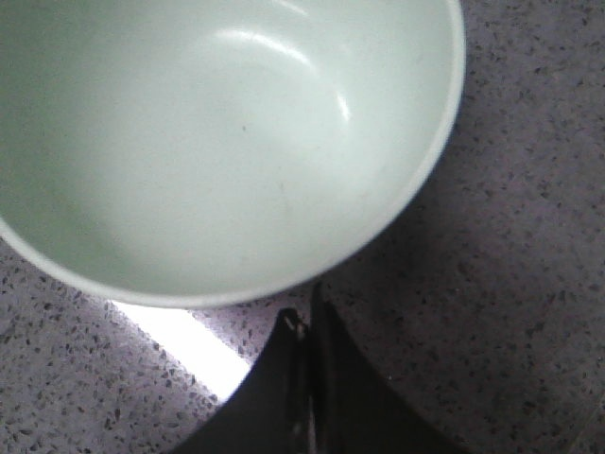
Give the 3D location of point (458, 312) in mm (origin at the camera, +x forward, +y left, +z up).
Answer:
(155, -53, -32)

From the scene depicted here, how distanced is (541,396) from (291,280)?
10.0 centimetres

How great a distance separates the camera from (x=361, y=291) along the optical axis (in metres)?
0.158

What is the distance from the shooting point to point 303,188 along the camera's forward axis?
16.2 centimetres

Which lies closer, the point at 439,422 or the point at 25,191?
the point at 25,191

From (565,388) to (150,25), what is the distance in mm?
184

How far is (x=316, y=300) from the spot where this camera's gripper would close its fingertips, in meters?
0.016

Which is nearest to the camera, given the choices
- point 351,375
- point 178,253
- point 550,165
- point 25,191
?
point 351,375

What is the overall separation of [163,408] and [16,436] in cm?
4.9

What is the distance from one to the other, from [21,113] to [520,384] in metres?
0.172

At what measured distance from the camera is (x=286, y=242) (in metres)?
0.151

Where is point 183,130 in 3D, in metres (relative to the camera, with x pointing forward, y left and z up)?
(0.169, 0.042, 0.031)

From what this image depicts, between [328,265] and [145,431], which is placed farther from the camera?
[145,431]

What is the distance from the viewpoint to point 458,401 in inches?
5.86

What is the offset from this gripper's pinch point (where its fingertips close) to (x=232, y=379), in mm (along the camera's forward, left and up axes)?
(37, 25, -22)

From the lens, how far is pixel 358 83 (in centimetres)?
15.8

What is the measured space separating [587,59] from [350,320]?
13.2 cm

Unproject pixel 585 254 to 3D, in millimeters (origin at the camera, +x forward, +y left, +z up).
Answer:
(158, -96, -13)

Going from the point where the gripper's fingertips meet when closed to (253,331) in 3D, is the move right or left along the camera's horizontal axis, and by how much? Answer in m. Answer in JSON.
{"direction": "left", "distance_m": 0.018}

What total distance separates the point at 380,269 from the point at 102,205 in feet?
0.306

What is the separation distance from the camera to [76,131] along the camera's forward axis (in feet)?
0.498

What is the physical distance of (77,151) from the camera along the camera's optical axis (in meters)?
0.150

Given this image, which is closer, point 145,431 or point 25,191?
point 25,191

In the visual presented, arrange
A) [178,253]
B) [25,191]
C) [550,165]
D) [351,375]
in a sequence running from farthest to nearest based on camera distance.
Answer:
[550,165] → [178,253] → [25,191] → [351,375]

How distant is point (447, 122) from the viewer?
10.4 centimetres

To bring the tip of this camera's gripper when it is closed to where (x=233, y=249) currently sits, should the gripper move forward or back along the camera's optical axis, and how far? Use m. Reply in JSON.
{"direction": "forward", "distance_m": 0.036}

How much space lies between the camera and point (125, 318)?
159mm
